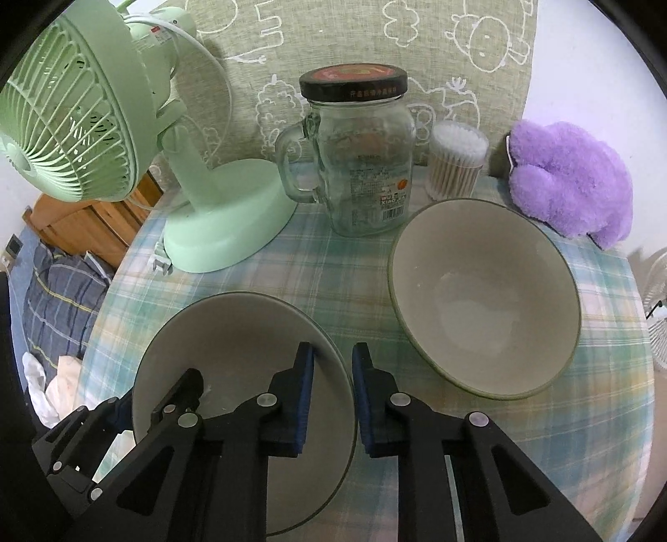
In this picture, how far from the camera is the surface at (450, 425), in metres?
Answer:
~0.066 m.
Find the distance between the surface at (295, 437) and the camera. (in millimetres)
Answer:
~64 mm.
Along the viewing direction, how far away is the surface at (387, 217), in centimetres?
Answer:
~20.5 cm.
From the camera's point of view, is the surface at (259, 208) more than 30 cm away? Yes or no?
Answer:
No.
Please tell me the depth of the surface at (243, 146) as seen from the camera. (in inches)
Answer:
~11.7 in.
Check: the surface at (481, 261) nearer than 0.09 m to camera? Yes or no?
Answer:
No.
